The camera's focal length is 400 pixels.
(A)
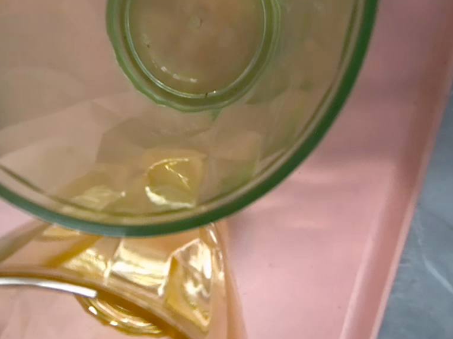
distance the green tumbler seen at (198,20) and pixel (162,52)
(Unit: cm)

roughly 1.8 centimeters

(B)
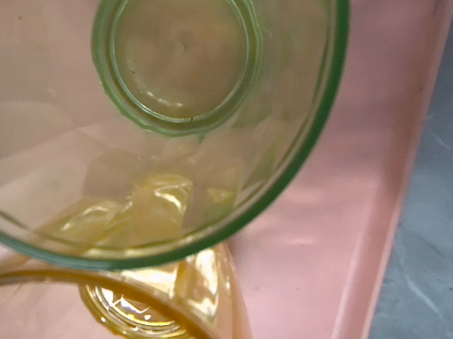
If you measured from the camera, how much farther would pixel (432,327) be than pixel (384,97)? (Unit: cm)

roughly 2.5 centimeters

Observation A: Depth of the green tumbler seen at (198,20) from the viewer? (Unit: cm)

roughly 14.7 centimeters

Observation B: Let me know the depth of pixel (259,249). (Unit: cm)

roughly 17.1 centimeters

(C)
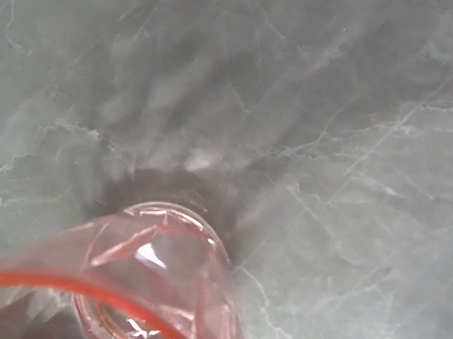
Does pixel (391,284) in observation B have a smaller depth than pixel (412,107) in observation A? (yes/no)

no

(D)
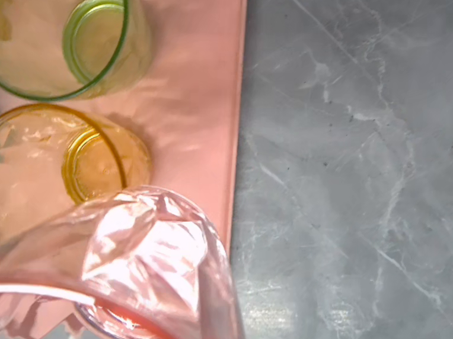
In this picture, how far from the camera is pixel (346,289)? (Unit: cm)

roughly 29.4 centimeters

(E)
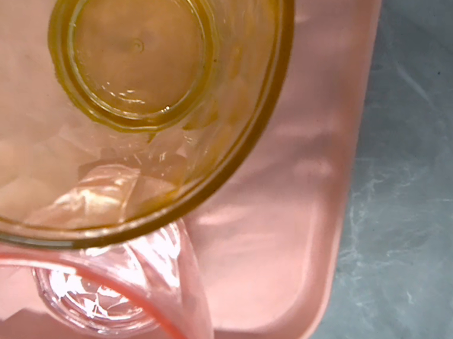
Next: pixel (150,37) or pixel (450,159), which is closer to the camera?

pixel (150,37)

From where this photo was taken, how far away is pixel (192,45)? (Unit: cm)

roughly 15.3 centimeters

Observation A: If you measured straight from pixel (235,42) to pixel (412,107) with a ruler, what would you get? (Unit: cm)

roughly 7.3 centimeters

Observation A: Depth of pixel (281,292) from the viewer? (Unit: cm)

roughly 17.5 centimeters

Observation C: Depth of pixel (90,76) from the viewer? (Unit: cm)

roughly 16.1 centimeters

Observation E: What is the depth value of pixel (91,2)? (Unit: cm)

roughly 15.0 centimeters

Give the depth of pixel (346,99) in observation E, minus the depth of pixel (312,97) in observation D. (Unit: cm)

-11.7 centimeters

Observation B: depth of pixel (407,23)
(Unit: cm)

roughly 14.8 centimeters

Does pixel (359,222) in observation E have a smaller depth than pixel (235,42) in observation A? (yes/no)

no

